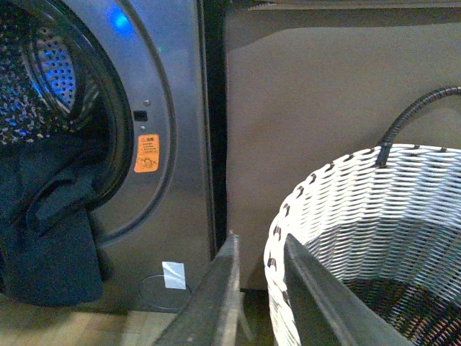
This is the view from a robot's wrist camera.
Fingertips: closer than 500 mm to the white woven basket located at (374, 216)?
yes
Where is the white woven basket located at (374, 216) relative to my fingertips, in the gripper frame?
right 213 mm, then down 204 mm, then forward 275 mm
